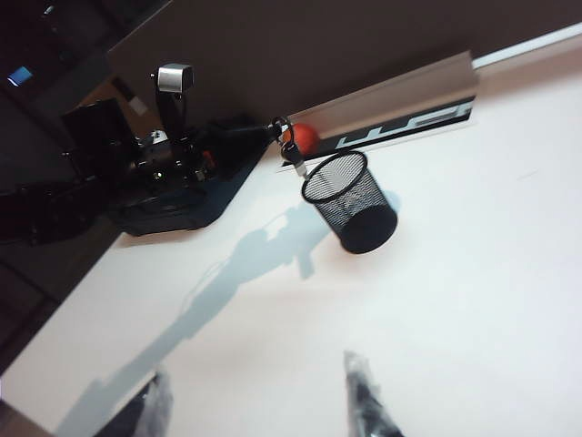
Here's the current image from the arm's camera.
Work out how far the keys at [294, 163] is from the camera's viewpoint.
485 millimeters.
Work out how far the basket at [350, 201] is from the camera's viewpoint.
479 millimeters.
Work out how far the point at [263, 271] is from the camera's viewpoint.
617 millimeters.
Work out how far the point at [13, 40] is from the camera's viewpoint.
2776 millimeters.
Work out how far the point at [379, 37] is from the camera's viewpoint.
681 millimeters.
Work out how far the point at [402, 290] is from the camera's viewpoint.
446 millimeters.
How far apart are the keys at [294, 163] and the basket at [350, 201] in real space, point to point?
80 millimeters.
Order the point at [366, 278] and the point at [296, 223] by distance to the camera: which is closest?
The point at [366, 278].
